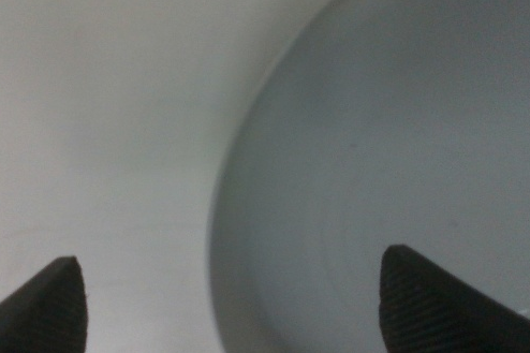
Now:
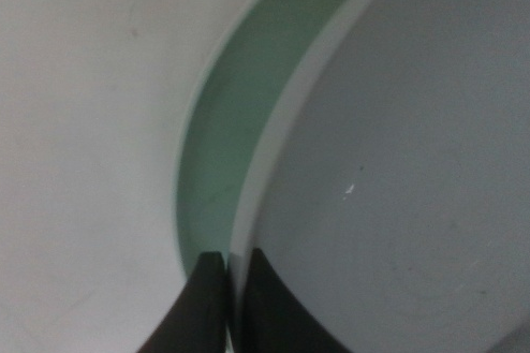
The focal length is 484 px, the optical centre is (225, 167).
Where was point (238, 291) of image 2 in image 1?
on the gripper
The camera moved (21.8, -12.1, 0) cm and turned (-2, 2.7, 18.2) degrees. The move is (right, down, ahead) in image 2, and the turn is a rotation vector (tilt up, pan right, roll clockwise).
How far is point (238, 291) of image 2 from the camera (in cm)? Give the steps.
Same point in image 1: it moves with the camera, so can't triangulate
Estimated depth: about 10.6 cm
